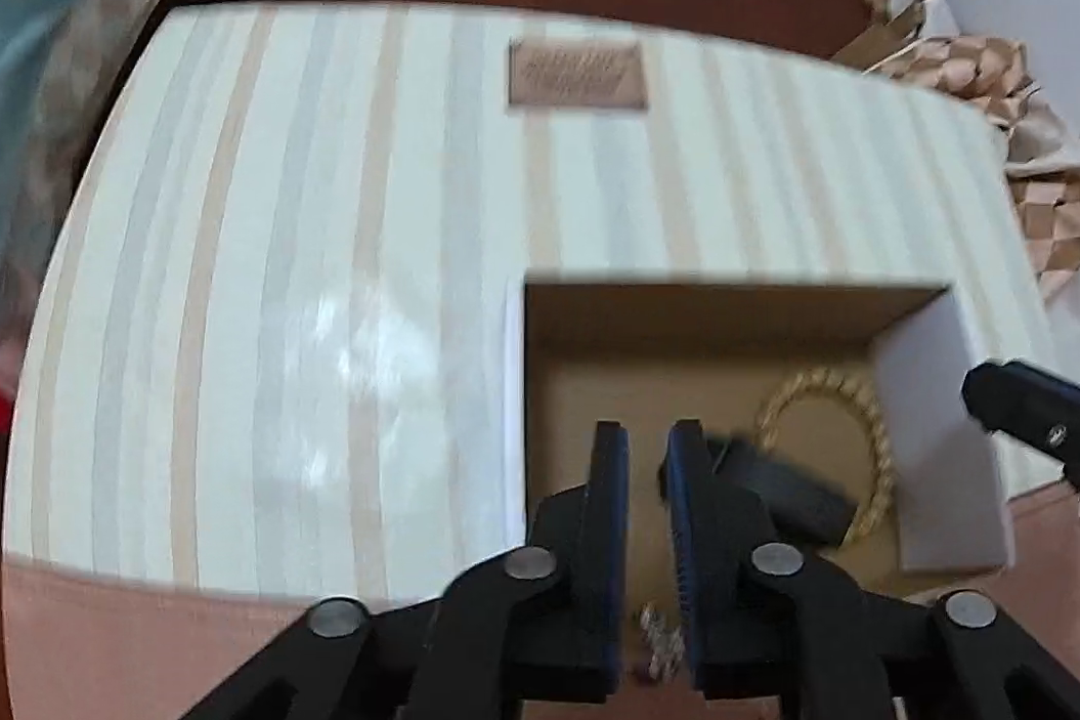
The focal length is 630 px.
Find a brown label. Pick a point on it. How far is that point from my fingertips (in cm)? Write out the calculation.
Where the fingertips would meet: pixel (634, 438), depth ≈ 13.1 cm
Brown label: pixel (555, 76), depth ≈ 32.5 cm
Ahead = object depth − fingertip depth = 32.5 − 13.1 = 19.4 cm
Right of the fingertips ≈ -4.3 cm
Down from the fingertips ≈ -14.1 cm
Straight-line distance = √(ahead² + right² + down²) = √(19.4² + (-4.3)² + (-14.1)²) = 24.4 cm
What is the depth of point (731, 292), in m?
0.226
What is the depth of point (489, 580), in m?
0.070
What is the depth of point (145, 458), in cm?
19.8
